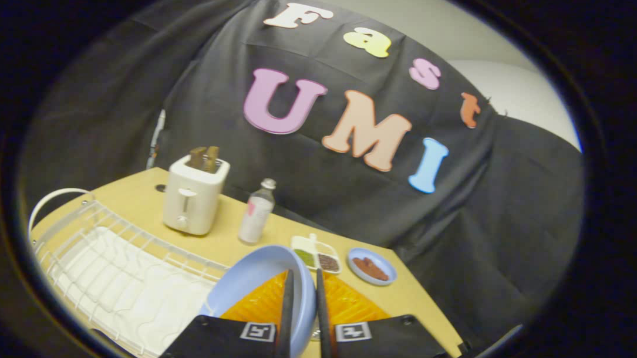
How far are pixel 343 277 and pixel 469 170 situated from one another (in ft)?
3.07

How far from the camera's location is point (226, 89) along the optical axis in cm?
66.1

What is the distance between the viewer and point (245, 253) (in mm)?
405

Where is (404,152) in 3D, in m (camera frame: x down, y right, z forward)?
(-0.149, 0.396, 0.819)

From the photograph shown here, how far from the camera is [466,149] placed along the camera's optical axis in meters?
0.85

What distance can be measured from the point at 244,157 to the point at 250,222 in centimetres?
41.4

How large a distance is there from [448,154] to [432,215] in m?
0.38

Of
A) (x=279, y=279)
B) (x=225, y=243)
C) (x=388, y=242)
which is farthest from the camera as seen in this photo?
(x=388, y=242)

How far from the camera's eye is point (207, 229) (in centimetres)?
39.2

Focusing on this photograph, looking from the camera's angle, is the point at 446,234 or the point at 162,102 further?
the point at 446,234

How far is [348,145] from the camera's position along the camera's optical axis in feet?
2.58

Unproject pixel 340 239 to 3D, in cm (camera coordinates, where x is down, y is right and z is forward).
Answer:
(25.3, 8.3, 67.7)

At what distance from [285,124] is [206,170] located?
0.42 meters

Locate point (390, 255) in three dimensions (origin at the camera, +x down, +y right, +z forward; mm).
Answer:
(356, 304, 701)

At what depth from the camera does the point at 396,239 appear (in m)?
0.84

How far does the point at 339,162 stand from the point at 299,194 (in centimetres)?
22.6

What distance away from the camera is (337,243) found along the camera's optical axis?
2.098 feet

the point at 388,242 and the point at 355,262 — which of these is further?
the point at 388,242

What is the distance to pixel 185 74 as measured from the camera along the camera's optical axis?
1.940ft

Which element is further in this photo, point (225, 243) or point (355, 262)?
point (355, 262)

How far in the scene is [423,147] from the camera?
0.82m

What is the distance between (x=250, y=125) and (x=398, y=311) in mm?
898

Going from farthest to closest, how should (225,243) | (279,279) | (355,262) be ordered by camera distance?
(355,262) > (225,243) > (279,279)
